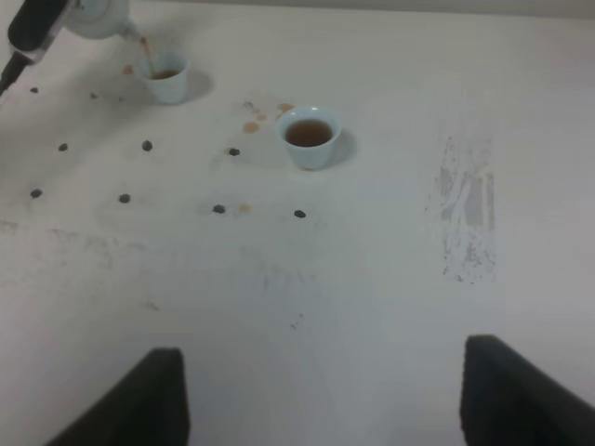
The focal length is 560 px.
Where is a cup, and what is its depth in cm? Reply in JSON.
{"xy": [310, 158], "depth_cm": 50.5}
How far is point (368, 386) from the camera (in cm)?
38.3
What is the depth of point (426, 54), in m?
0.639
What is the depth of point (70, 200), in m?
0.523
